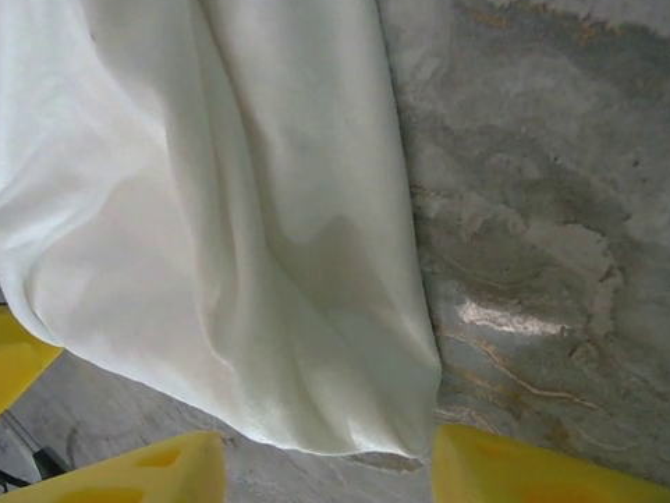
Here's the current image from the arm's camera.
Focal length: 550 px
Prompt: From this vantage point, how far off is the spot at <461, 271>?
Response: 0.093 m

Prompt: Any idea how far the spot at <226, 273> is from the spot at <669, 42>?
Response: 0.078 m

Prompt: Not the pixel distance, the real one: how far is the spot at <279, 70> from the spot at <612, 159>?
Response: 0.056 m

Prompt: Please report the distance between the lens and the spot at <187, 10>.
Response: 0.098 m

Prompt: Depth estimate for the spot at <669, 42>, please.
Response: 0.061 m

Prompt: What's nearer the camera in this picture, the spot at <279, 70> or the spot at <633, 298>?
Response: the spot at <633, 298>

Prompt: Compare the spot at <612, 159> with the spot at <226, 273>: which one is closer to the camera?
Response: the spot at <612, 159>

